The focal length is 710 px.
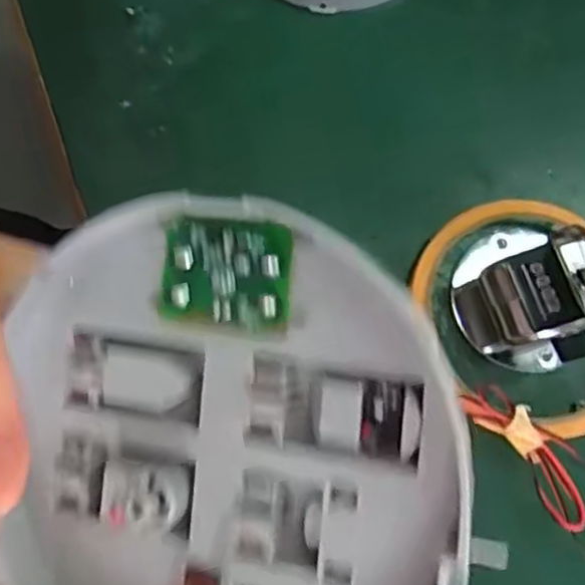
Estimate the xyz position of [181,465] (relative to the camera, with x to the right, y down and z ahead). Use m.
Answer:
(-0.025, 0.037, 0.159)

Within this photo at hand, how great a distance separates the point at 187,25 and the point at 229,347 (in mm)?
196

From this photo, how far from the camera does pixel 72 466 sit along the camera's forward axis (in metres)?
0.167

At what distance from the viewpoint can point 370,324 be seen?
0.145 meters

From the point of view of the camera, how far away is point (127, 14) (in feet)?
0.977

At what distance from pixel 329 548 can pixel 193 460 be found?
1.31 inches

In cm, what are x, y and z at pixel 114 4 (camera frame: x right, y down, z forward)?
(-7.9, -12.7, 29.5)

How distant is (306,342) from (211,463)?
3.4 centimetres

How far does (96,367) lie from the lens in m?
0.164

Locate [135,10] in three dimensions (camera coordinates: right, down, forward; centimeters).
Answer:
(-7.0, -12.5, 29.7)

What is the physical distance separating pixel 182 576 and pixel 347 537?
0.038 meters

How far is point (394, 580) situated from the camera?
14.9cm

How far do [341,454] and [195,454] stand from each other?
0.032 metres

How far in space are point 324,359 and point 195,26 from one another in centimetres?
20.4

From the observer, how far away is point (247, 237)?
0.490ft

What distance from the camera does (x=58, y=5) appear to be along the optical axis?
292 mm

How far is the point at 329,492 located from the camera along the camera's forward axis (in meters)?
0.151

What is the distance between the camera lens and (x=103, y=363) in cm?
16.3
